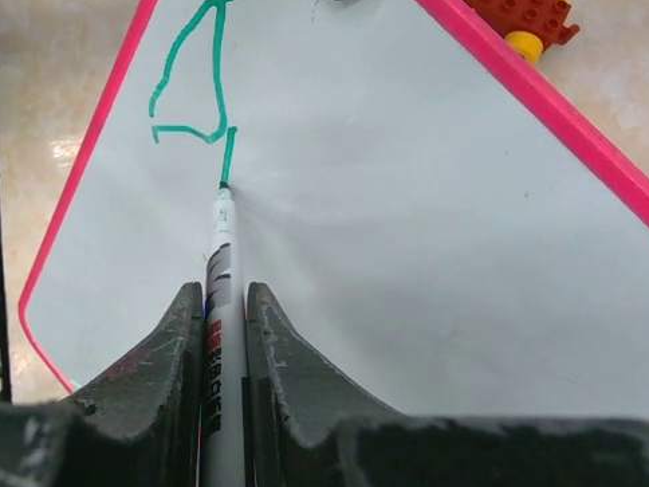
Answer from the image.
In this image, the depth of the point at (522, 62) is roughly 13 centimeters.
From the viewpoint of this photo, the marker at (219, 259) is 15 centimeters away.
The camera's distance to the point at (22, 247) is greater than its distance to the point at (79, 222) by 12 centimeters.
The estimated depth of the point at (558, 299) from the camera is 14 centimeters.
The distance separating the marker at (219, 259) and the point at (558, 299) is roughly 8 centimeters.
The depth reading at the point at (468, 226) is 15 centimeters.
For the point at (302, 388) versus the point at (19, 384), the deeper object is the point at (19, 384).
